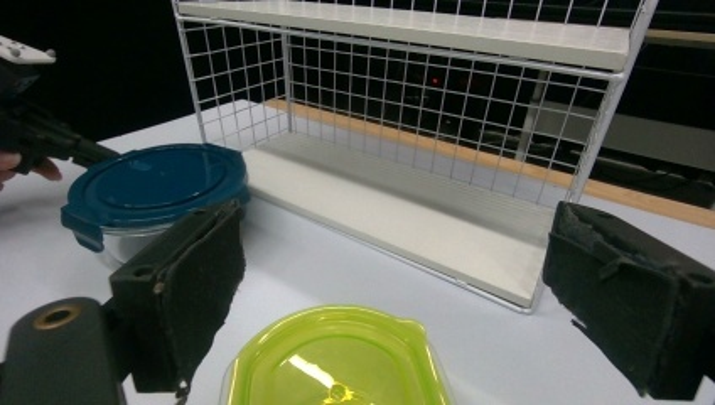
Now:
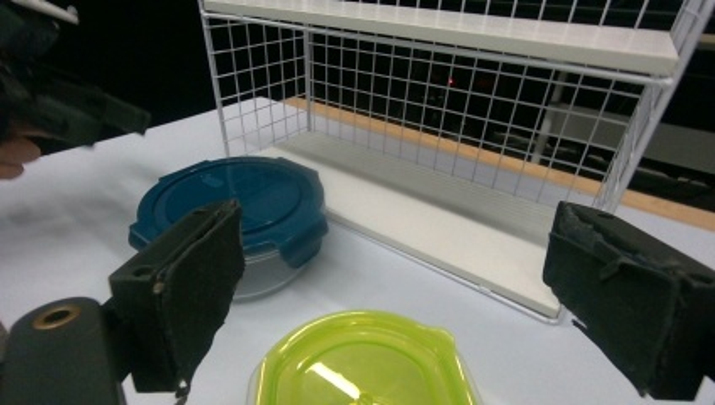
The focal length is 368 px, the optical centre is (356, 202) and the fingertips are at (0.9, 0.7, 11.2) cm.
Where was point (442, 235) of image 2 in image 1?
[420, 230]
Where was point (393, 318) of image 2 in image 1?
[368, 312]
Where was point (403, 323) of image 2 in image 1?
[378, 316]
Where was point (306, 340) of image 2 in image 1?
[281, 334]
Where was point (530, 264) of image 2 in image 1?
[507, 257]
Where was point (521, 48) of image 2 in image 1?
[492, 46]
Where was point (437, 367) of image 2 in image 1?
[409, 356]
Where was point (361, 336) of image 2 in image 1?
[336, 330]
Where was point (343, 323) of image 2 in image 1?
[318, 317]
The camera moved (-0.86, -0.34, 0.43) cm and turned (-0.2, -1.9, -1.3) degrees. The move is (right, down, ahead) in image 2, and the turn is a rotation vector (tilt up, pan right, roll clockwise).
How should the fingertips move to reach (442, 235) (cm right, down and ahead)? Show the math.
Match in image 1: (420, 230)
Lens distortion: small
Without the rotation = (420, 230) rotated by (0.2, 1.9, 1.3) degrees = (432, 230)
Disparity in x = 432 - 442 = -10 px
Pixels from centre = 432 - 356 = 76 px
Depth = (focal length * move right - pixels from centre * move ahead) / disparity = (368 * (-0.86) - 76 * 0.43) / (-10) = (-316.48 - 32.68) / (-10) = -349.16 / (-10) = 34.9 cm
Right of the camera = (x - centre x) * depth / focal length = (442 - 356) * 34.9 / 368 = 8.2 cm
Down from the camera = (y - centre y) * depth / focal length = (235 - 202) * 34.9 / 368 = 3.1 cm
Offset = (right, down, depth) - fingertips = (8.2, 3.1, 34.9) - (0.9, 0.7, 11.2) = (7.3, 2.4, 23.7) cm
Between the fingers? no
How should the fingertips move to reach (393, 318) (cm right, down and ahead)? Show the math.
Match in image 1: (368, 312)
Lens distortion: small
Without the rotation = (368, 312) rotated by (0.2, 1.9, 1.3) degrees = (378, 311)
Disparity in x = 378 - 393 = -15 px
Pixels from centre = 378 - 356 = 22 px
Depth = (focal length * move right - pixels from centre * move ahead) / disparity = (368 * (-0.86) - 22 * 0.43) / (-15) = (-316.48 - 9.46) / (-15) = -325.94 / (-15) = 21.7 cm
Right of the camera = (x - centre x) * depth / focal length = (393 - 356) * 21.7 / 368 = 2.2 cm
Down from the camera = (y - centre y) * depth / focal length = (318 - 202) * 21.7 / 368 = 6.8 cm
Offset = (right, down, depth) - fingertips = (2.2, 6.8, 21.7) - (0.9, 0.7, 11.2) = (1.3, 6.1, 10.5) cm
Between the fingers? no
